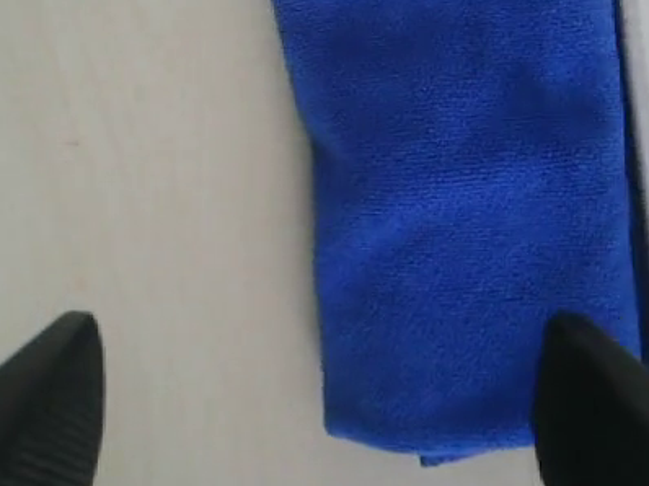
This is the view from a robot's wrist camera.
Taken left-right from the claw, the cloth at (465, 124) is located 0.03 metres to the right.
Along where the gripper points, the separation between its tips and the cloth is 0.09 metres.
